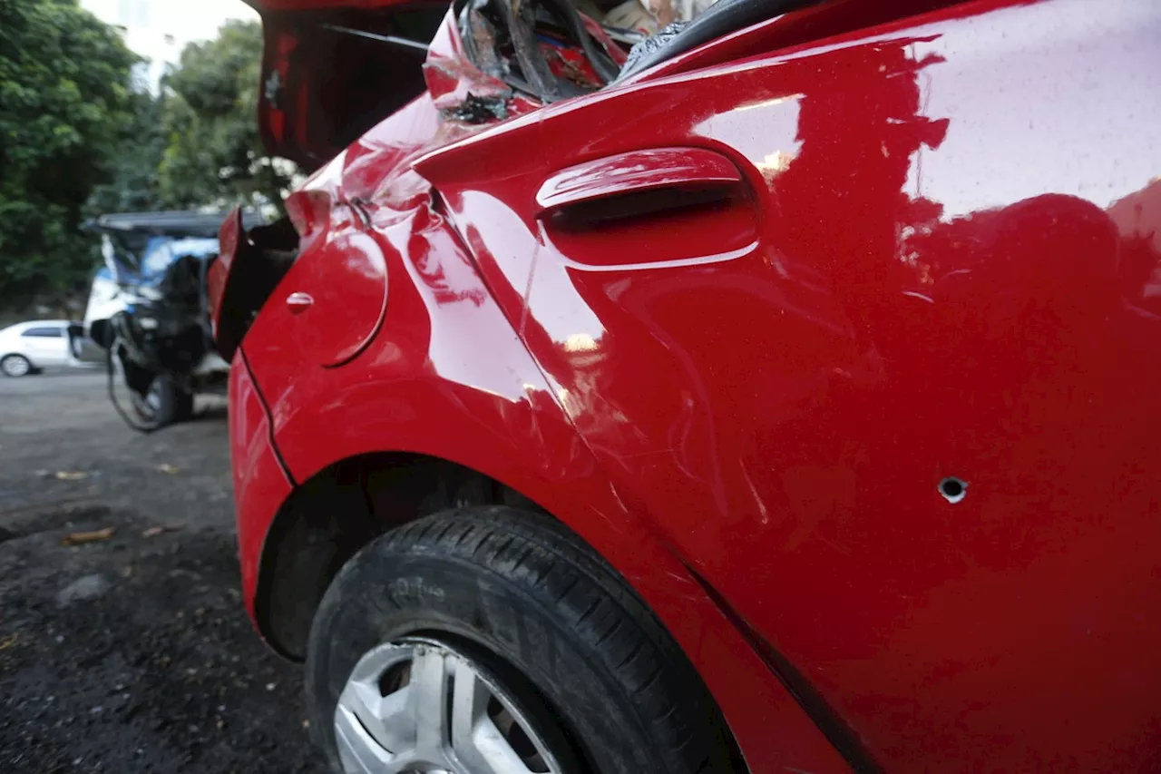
Q1. What is the maximum extent of the car door handle at <641, 182> in mm? Leave out the unit.
A1. 200

Q2. what is distance of the car door handle at <641, 182> to the camera
Report lengths in mm. Leave out the unit.
A2. 787

